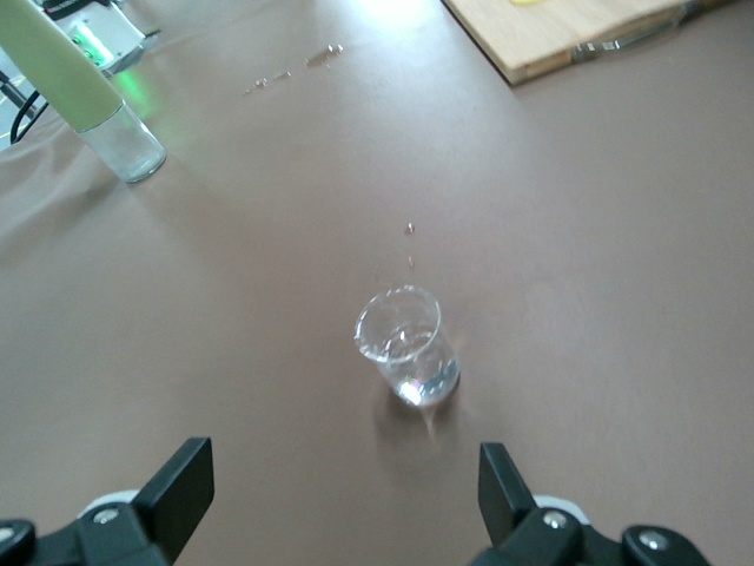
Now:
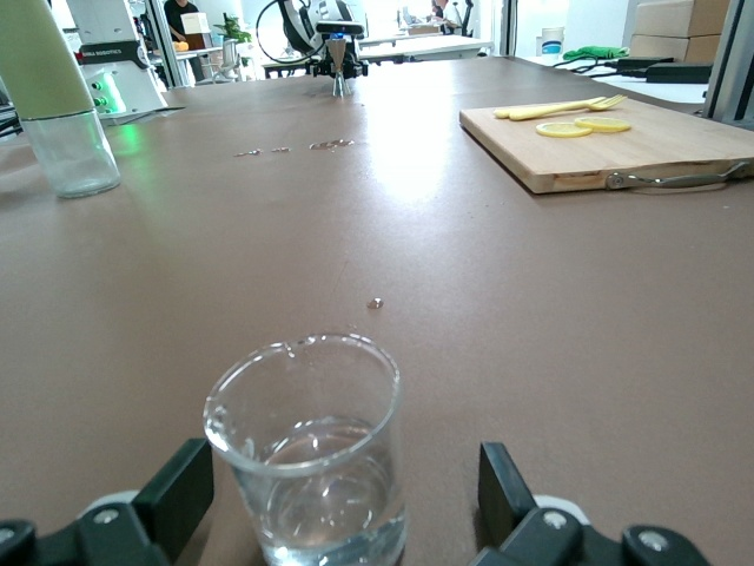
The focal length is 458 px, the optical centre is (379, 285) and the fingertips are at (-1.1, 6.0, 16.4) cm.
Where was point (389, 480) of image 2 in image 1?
[445, 346]
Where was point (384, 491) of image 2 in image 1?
[444, 351]
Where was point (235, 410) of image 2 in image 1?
[365, 334]
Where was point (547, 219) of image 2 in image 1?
[525, 113]
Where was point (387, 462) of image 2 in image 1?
[442, 340]
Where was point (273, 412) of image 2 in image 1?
[381, 328]
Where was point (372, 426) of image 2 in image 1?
[431, 330]
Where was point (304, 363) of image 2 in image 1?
[389, 304]
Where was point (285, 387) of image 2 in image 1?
[383, 316]
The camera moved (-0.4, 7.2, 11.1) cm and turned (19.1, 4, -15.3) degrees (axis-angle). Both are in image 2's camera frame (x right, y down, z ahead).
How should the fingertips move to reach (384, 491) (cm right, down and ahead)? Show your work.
Same point in image 1: (444, 351)
Lens distortion: small
With the camera's turn undone = (444, 351) rotated by (-19.1, -4, 15.3) degrees = (374, 531)
Shift in y = 531 - 491 = 40 px
Pixels from centre = 531 - 285 = 246 px
Depth = (focal length × move down - pixels from centre × move ahead) / shift = (458 × 7.2 - 246 × 11.1) / 40 = (3297.6 - 2730.6) / 40 = 567 / 40 = 14.2 cm
Right of the camera = (x - centre x) × depth / focal length = (384 - 379) × 14.2 / 458 = 0.2 cm
Down from the camera = (y - centre y) × depth / focal length = (491 - 285) × 14.2 / 458 = 6.4 cm
Offset = (right, down, depth) - fingertips = (0.2, 6.4, 14.2) - (-1.1, 6.0, 16.4) = (1.3, 0.4, -2.2) cm
Between the fingers? yes
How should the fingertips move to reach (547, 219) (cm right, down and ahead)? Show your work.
Same point in image 1: (525, 113)
Lens distortion: small
With the camera's turn undone = (525, 113) rotated by (-19.1, -4, 15.3) degrees = (502, 310)
Shift in y = 310 - 219 = 91 px
Pixels from centre = 310 - 285 = 25 px
Depth = (focal length × move down - pixels from centre × move ahead) / shift = (458 × 7.2 - 25 × 11.1) / 91 = (3297.6 - 277.5) / 91 = 3020.1 / 91 = 33.2 cm
Right of the camera = (x - centre x) × depth / focal length = (547 - 379) × 33.2 / 458 = 12.2 cm
Down from the camera = (y - centre y) × depth / focal length = (219 - 285) × 33.2 / 458 = -4.8 cm
Offset = (right, down, depth) - fingertips = (12.2, -4.8, 33.2) - (-1.1, 6.0, 16.4) = (13.3, -10.8, 16.8) cm
Between the fingers? no
